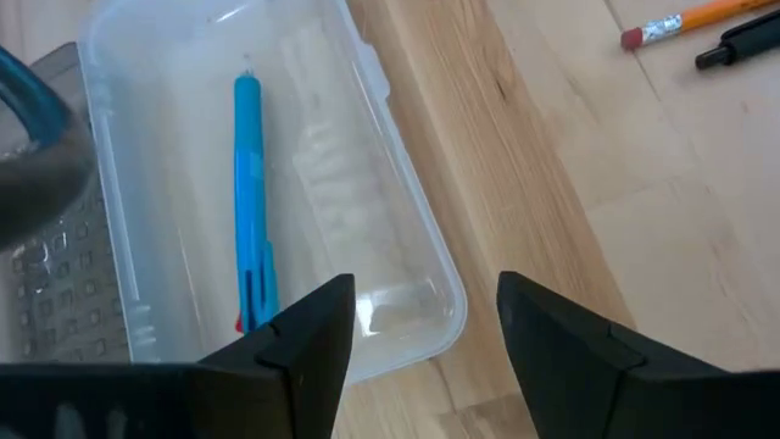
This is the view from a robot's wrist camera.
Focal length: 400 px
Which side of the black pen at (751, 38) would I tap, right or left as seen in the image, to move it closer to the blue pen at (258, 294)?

Right

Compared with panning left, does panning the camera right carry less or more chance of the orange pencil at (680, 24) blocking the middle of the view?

More

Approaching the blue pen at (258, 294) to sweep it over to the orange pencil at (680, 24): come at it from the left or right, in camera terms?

Left

